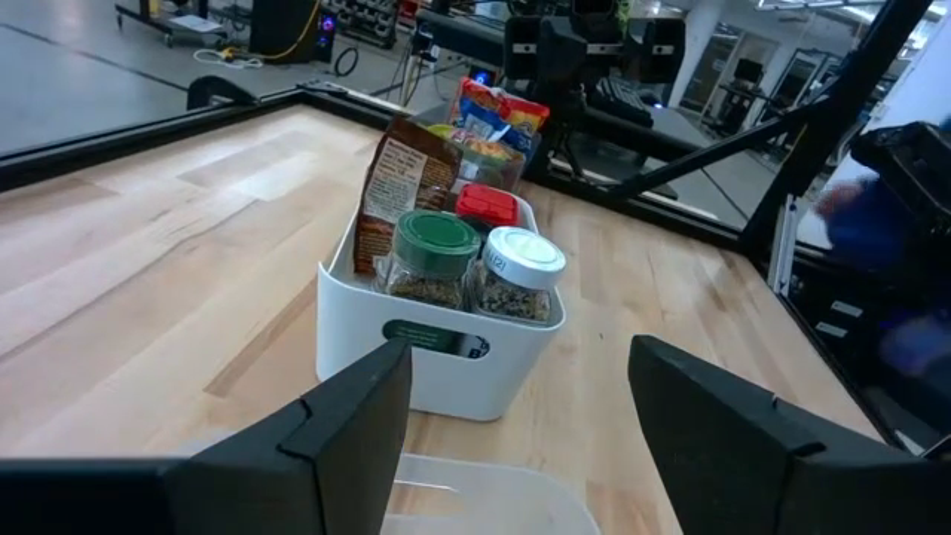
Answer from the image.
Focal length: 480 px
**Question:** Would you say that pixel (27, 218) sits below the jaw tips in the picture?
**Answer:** No.

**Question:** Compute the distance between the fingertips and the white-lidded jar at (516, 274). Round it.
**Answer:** 5 in.

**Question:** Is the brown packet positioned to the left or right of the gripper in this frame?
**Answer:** Left.

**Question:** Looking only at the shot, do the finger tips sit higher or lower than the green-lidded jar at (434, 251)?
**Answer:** Lower.

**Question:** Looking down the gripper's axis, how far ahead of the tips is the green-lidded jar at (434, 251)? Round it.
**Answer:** 5 in.

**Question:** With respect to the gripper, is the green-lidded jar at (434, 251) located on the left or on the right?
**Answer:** Left.

